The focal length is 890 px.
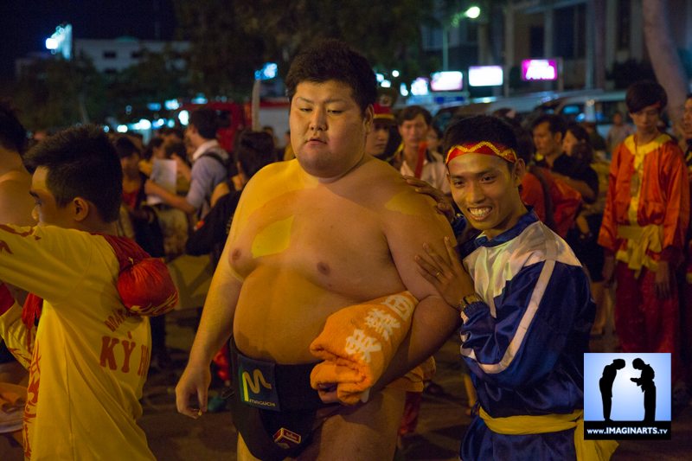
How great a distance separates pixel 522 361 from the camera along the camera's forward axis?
8.85 ft

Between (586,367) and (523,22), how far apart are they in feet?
140

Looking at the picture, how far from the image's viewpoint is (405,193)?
3047 millimetres

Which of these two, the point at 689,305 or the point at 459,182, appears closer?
the point at 459,182

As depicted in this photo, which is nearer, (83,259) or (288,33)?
(83,259)

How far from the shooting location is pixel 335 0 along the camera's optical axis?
23.6m

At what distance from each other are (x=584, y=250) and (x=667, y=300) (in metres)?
1.70

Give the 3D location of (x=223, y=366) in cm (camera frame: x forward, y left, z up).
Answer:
(700, 96, -106)

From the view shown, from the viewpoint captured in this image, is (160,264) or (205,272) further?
(205,272)

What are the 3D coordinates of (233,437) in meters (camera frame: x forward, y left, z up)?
(6.08, 0.77, -1.40)

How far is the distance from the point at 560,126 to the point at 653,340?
6.48 feet

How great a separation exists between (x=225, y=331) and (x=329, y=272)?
553 millimetres

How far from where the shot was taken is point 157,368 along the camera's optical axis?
25.8 ft

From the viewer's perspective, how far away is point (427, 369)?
11.6ft

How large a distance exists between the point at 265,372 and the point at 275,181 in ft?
2.31

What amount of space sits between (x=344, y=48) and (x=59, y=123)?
73.5m

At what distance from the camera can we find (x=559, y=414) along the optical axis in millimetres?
2824

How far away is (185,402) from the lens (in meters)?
3.18

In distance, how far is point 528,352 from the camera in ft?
8.84

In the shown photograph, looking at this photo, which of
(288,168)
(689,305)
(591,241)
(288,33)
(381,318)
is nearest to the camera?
(381,318)

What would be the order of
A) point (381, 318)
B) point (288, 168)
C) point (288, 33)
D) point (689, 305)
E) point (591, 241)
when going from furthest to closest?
point (288, 33)
point (591, 241)
point (689, 305)
point (288, 168)
point (381, 318)

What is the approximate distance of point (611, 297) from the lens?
9406 millimetres

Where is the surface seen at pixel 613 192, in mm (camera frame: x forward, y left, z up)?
(6551, -1960, 279)
